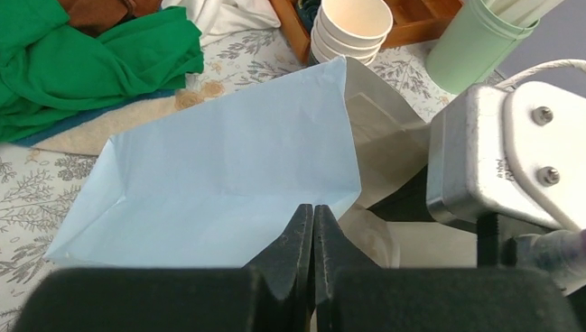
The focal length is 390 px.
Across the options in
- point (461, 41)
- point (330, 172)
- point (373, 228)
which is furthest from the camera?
point (461, 41)

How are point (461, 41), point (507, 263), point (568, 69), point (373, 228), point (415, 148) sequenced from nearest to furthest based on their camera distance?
1. point (507, 263)
2. point (415, 148)
3. point (373, 228)
4. point (461, 41)
5. point (568, 69)

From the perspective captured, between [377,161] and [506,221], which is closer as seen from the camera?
[506,221]

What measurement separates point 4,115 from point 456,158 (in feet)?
1.56

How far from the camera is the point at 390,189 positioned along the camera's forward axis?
0.800 ft

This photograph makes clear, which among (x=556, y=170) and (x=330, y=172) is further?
(x=330, y=172)

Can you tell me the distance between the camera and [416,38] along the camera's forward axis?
0.67m

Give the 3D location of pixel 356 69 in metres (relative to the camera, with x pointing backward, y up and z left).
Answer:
(-0.173, 0.043, -0.029)

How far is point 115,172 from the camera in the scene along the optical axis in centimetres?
31.2

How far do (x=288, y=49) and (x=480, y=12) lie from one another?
29.0cm

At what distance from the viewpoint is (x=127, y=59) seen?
0.45 metres

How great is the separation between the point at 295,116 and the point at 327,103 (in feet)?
0.06

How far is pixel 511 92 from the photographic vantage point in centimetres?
11.3

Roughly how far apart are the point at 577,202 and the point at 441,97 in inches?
22.67

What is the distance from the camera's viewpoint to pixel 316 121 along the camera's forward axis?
0.17 meters

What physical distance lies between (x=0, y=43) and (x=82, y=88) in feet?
0.26

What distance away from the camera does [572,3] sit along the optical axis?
2.013 ft

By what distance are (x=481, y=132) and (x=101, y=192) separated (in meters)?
0.29

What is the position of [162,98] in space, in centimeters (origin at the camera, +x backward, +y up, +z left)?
(-49.2, 8.4, 16.0)

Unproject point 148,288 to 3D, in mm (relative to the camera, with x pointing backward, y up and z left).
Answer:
(-34, -11, 12)

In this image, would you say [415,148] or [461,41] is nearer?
[415,148]

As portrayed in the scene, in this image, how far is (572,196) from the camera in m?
0.10

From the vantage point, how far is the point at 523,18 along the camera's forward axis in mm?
532
